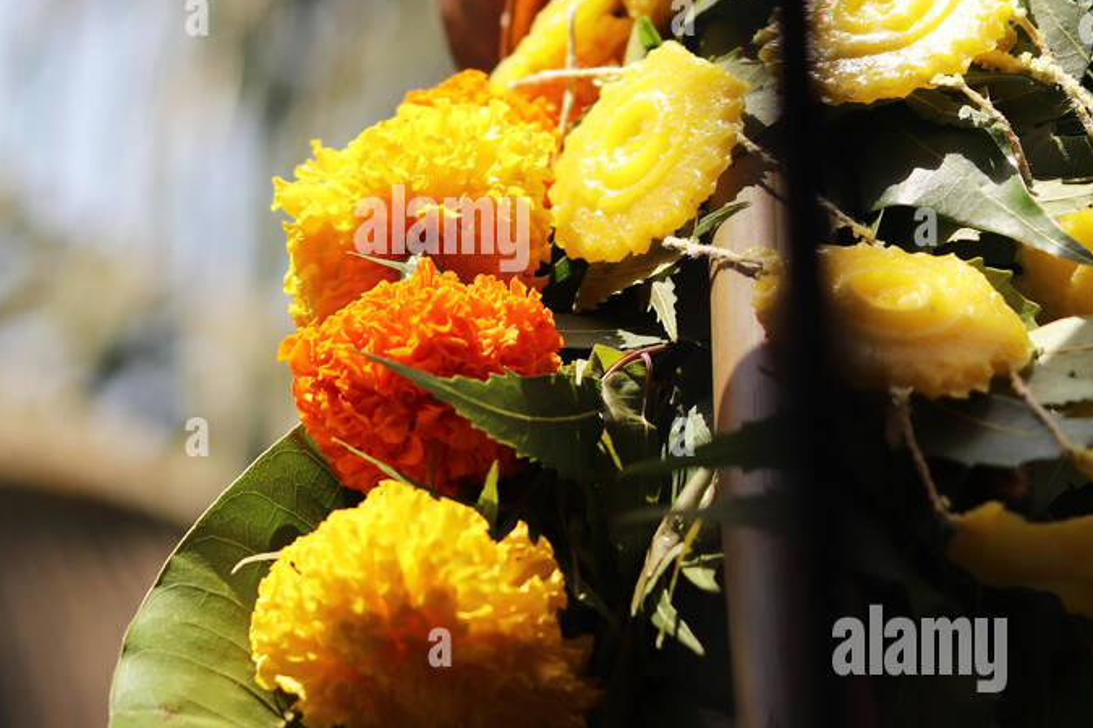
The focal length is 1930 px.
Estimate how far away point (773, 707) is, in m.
0.298
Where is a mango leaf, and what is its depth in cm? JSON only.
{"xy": [211, 647], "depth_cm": 33.7}
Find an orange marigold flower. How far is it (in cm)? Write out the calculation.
Position in the image: (420, 343)
Edge pixels: (308, 431), (544, 303)
Span in pixels = sqrt((544 - 308)^2 + (431 - 303)^2) = 268 px
Actual span ≈ 4.8 cm
Depth = focal length * actual span / span in pixels = 1930 * 4.8 / 268 = 34.6 cm
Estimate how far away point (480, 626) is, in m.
0.309
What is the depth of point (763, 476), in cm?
30.5
